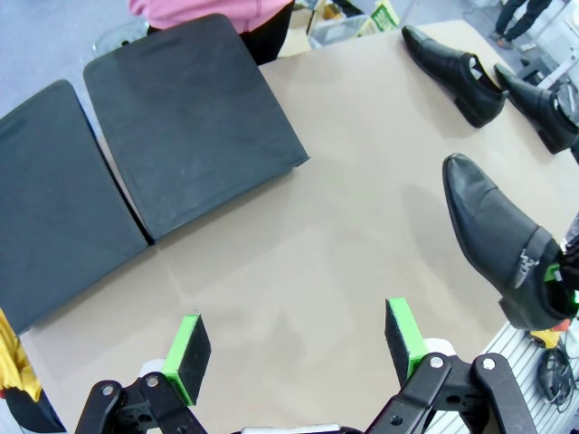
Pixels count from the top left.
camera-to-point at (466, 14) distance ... 2324 millimeters
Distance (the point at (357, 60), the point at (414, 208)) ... 307 millimeters
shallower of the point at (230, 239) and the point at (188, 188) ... the point at (188, 188)
